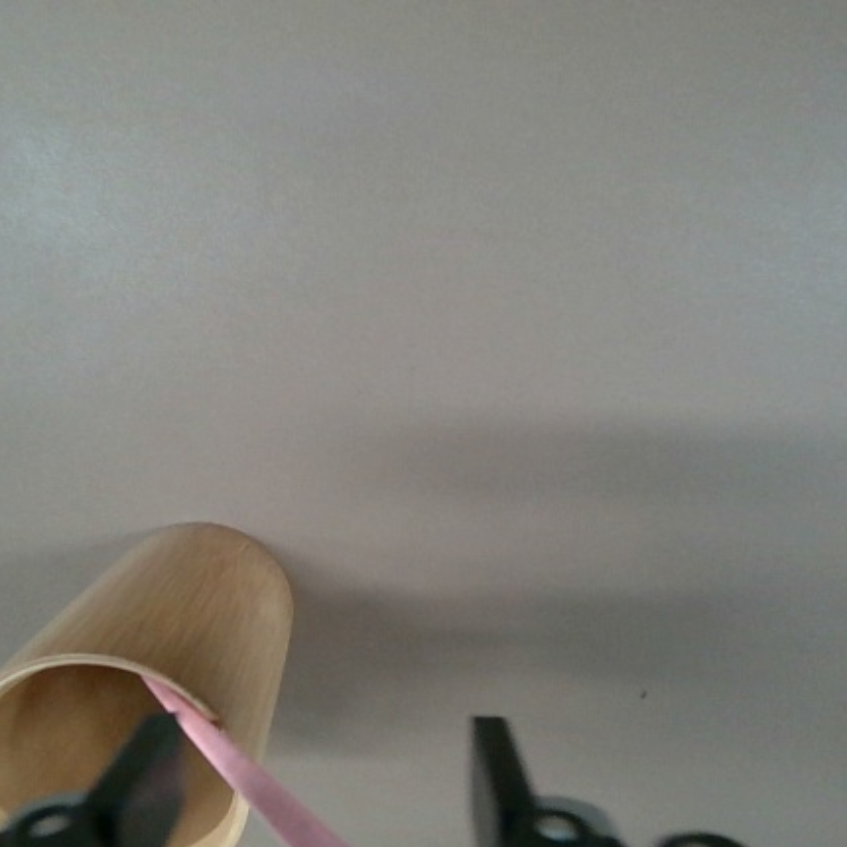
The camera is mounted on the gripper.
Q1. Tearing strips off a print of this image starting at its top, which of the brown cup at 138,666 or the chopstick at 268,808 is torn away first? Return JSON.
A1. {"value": "the brown cup"}

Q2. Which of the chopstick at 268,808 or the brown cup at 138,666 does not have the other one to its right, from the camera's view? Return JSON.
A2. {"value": "the chopstick"}

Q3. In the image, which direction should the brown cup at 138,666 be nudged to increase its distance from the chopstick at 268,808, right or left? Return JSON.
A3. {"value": "left"}

